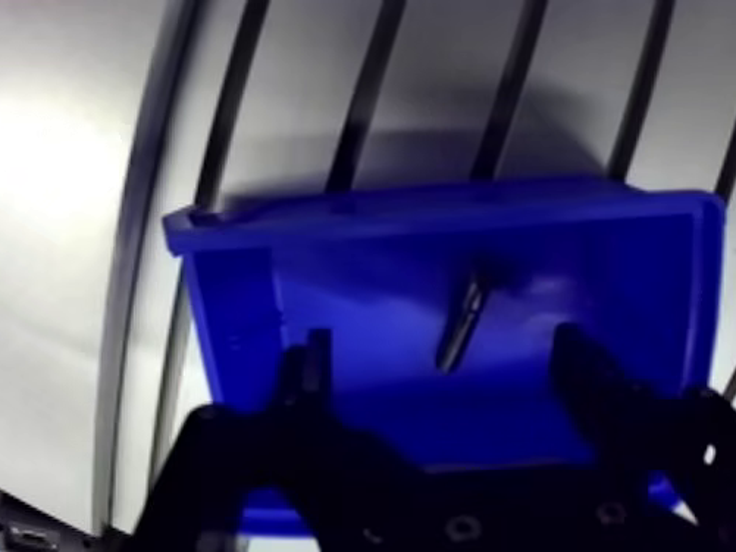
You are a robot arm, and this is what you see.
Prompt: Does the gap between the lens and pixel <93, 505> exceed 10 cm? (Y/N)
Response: Y

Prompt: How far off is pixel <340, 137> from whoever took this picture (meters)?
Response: 0.21

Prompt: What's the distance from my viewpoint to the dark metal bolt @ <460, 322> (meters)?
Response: 0.21

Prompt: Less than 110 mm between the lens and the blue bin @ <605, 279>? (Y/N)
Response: N

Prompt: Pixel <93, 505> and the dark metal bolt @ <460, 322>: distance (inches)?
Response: 8

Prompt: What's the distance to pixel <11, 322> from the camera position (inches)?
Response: 9

